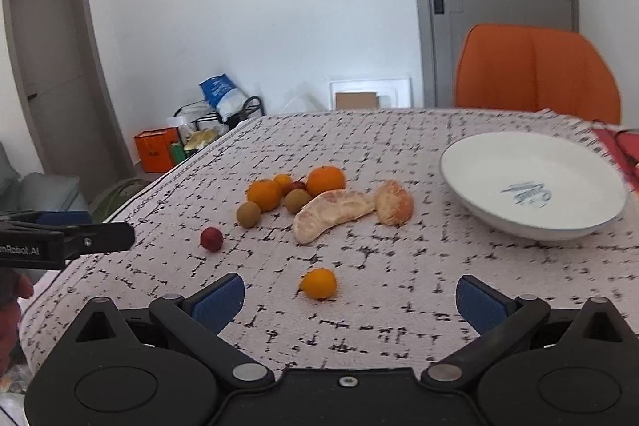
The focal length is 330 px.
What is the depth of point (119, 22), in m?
1.928
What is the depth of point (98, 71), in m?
1.944
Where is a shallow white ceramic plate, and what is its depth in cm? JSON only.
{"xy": [540, 187], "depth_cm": 32.8}
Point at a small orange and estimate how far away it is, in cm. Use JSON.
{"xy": [322, 179], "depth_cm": 35.9}
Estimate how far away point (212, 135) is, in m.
2.027
